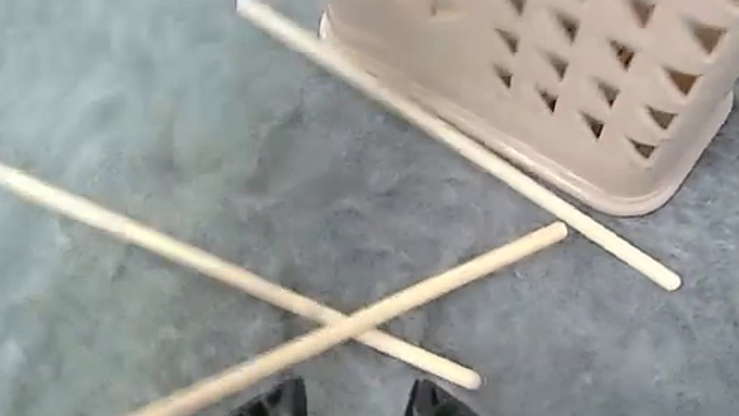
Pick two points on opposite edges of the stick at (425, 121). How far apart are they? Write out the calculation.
True size ≈ 19.3 cm
Opposite edges: (238, 1), (680, 284)
Size in pixels = sqrt((680 - 238)^2 + (284 - 1)^2) = 525 px
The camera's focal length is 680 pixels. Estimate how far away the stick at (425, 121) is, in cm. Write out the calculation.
Distance = focal length * true size / size in pixels = 680 * 19.3 / 525 = 25.0 cm
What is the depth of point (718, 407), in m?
0.198
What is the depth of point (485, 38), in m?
0.189
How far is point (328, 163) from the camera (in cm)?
24.1
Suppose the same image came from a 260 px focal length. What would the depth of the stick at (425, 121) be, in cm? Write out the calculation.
Distance = focal length * true size / size in pixels = 260 * 19.3 / 525 = 9.6 cm
